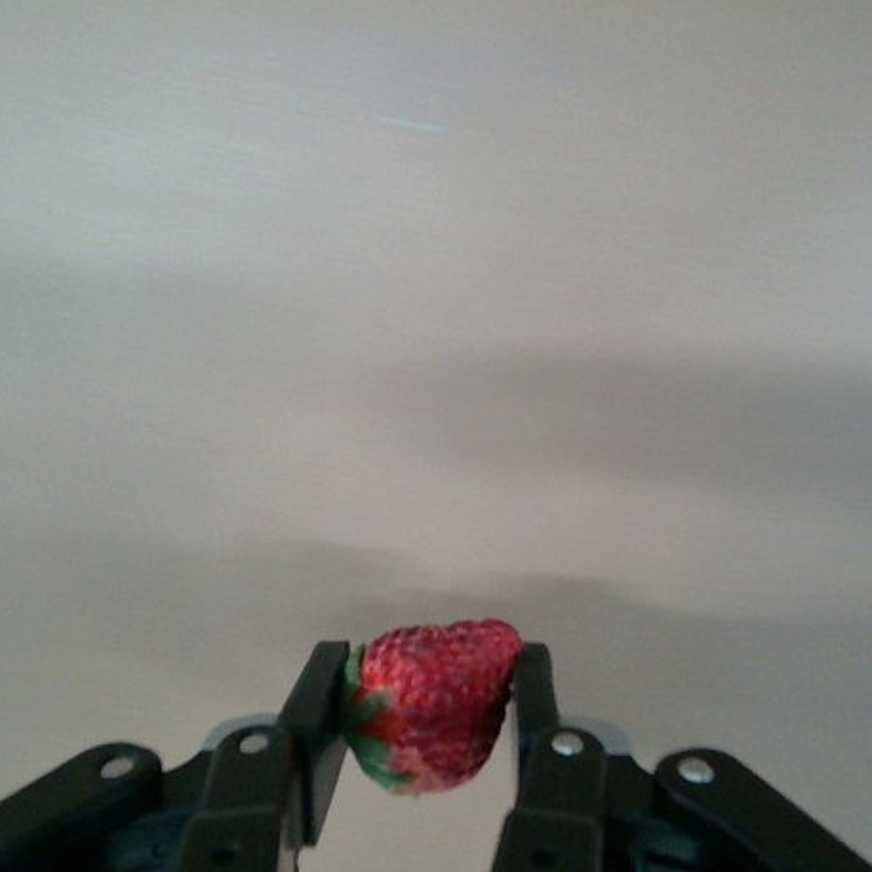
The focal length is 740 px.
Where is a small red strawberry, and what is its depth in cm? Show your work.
Location: (429, 690)
Edges: (433, 627), (433, 791)
Size in pixels = 791 − 627 = 164 px
True size ≈ 3.0 cm
Distance = focal length × true size / size in pixels = 740 × 3.0 / 164 = 13.5 cm
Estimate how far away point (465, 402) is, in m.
0.19
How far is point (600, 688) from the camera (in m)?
0.21
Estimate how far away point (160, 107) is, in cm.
18.2
